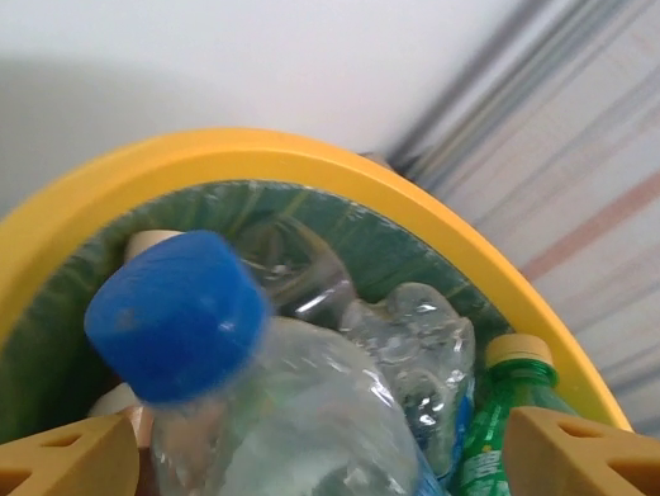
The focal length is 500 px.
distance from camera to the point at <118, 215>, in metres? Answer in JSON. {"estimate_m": 0.160}
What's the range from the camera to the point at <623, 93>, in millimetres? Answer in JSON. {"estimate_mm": 700}
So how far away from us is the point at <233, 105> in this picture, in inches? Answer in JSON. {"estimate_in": 20.3}
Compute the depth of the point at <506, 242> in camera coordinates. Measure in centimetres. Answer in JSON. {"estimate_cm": 85.8}
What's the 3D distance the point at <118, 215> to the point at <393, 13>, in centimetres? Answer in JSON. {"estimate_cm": 49.1}
